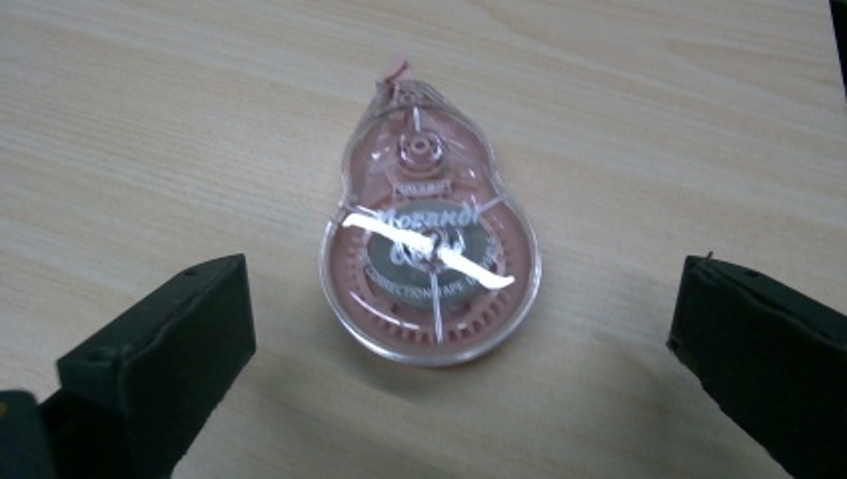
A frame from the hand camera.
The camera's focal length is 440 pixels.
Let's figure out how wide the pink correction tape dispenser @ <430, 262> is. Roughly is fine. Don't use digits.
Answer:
six centimetres
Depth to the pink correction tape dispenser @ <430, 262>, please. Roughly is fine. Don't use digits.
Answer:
ten centimetres
